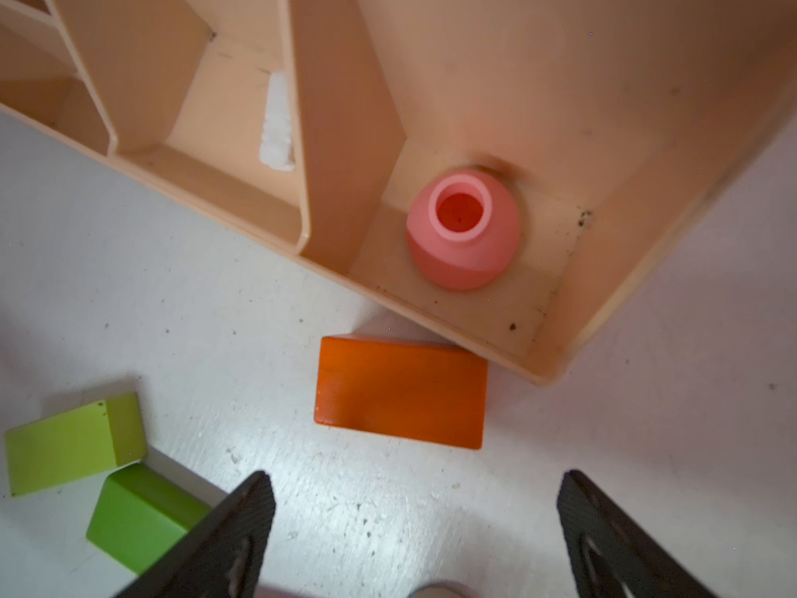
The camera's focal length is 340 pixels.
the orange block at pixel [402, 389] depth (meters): 0.118
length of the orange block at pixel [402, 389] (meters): 0.060
